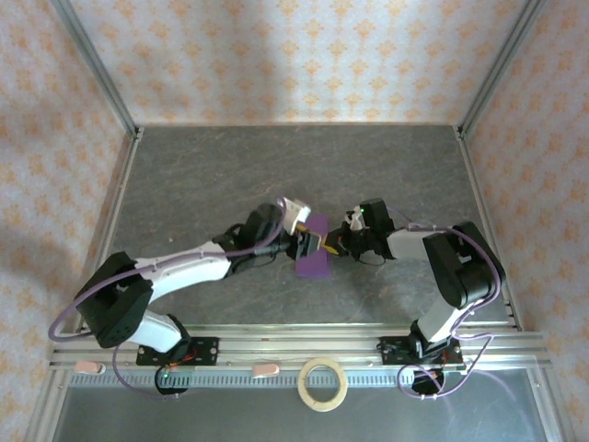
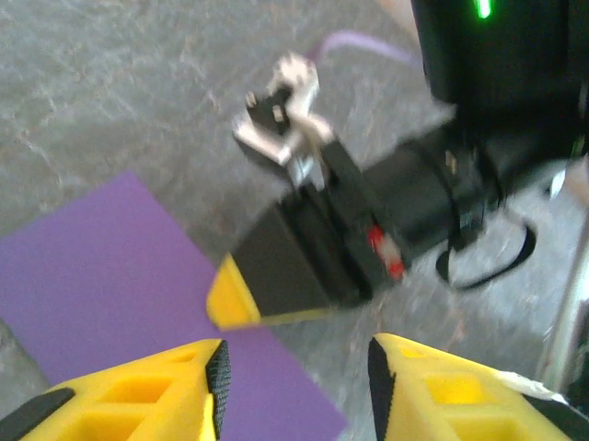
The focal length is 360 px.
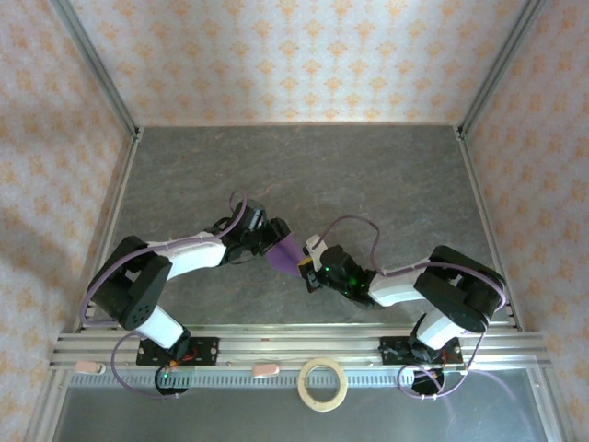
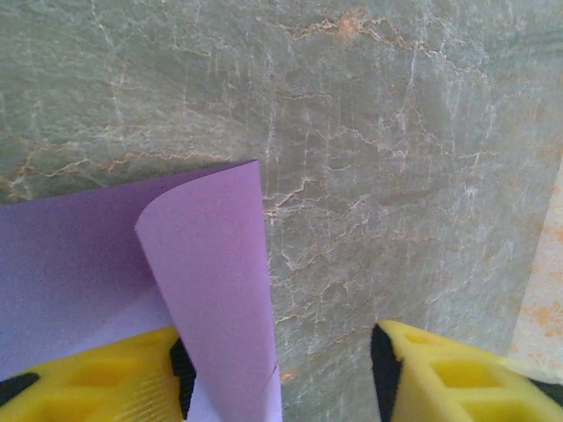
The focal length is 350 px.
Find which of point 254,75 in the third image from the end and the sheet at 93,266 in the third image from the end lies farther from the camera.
point 254,75 in the third image from the end
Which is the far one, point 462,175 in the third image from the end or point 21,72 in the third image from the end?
point 21,72 in the third image from the end
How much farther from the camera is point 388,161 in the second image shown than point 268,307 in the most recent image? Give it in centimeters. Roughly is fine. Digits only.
3
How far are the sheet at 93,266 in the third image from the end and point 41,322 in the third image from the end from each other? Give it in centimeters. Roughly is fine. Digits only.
4
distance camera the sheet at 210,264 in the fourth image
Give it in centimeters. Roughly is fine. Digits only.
11
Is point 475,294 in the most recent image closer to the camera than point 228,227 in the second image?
No
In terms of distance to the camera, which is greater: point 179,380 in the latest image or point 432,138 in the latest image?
point 432,138 in the latest image
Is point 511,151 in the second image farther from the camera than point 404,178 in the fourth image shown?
No
